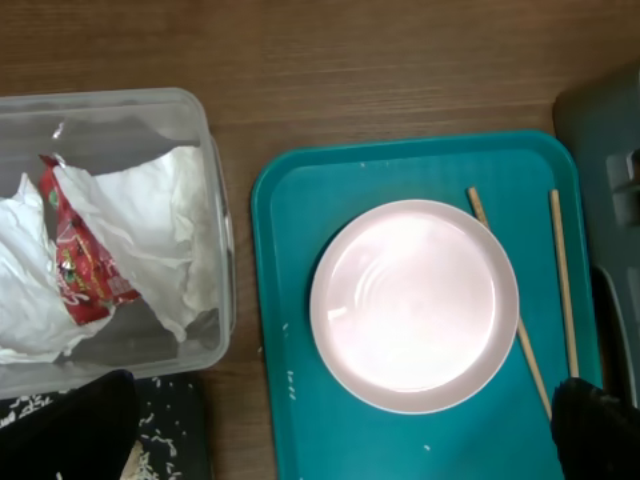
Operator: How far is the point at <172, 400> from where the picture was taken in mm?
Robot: 374 millimeters.
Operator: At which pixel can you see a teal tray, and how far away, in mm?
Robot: <287, 267>, 389 millimeters
